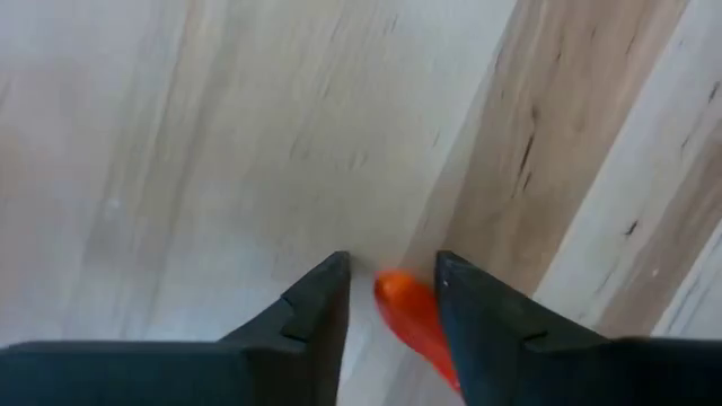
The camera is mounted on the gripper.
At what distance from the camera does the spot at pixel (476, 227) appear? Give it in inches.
4.3 in
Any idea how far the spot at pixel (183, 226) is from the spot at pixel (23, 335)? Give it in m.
0.061 m
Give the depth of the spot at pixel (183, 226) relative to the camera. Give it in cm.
10.6 cm
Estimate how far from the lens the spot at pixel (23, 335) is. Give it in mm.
110 mm
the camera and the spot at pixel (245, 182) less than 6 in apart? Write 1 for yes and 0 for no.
1
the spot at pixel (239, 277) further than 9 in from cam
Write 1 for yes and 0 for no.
0
